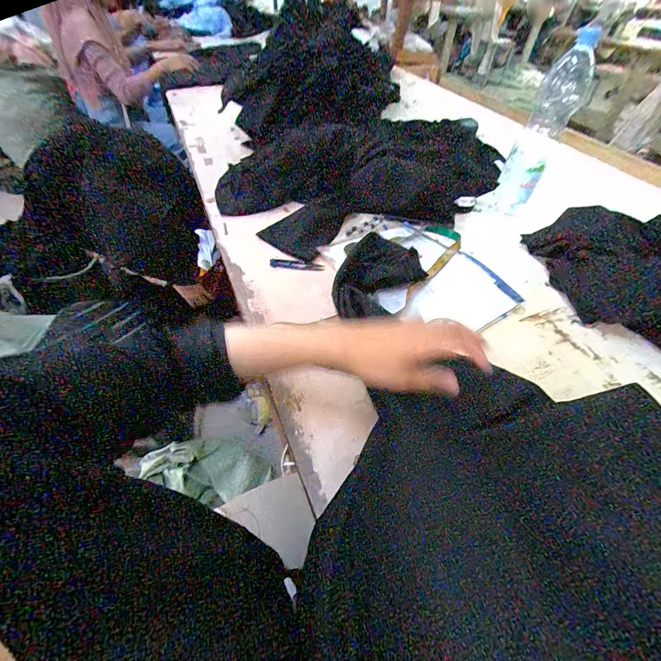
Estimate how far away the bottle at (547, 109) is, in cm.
72.1
